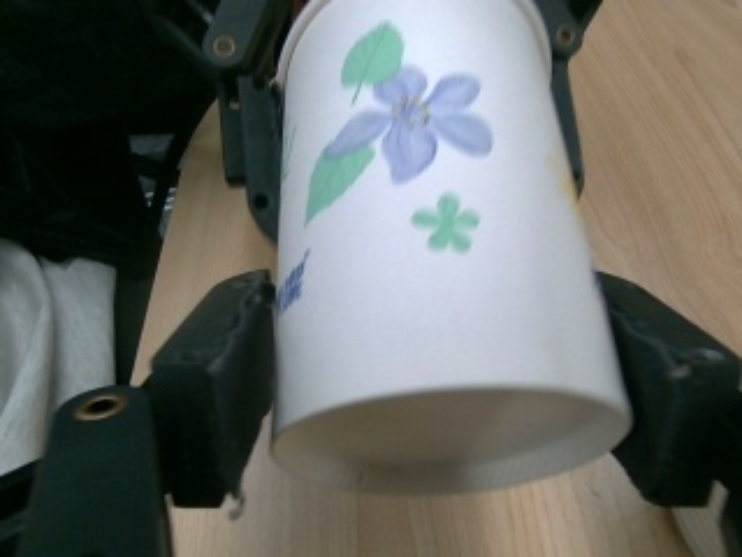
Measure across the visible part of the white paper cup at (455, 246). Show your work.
Actual size ≈ 5.0 cm
Edge pixels: (279, 246), (585, 246)
Apparent size = 585 - 279 = 306 px
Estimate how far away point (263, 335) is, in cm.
8.3
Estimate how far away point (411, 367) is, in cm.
6.5
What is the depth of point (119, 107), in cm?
32.3
